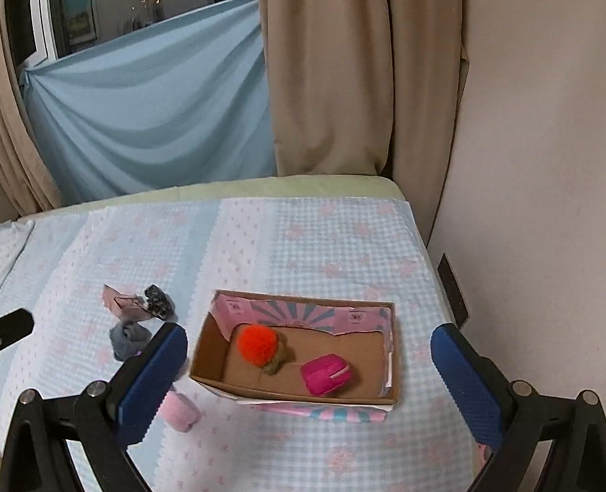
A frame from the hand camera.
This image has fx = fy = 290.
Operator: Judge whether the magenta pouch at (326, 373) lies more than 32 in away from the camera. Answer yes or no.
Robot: no
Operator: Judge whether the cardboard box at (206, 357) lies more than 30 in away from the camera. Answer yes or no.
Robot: no
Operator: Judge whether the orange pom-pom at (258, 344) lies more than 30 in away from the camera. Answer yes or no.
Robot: no
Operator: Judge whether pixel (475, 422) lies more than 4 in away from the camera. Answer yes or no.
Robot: no
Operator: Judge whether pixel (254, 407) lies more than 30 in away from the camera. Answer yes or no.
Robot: no
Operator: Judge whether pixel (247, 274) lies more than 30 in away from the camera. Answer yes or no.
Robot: no
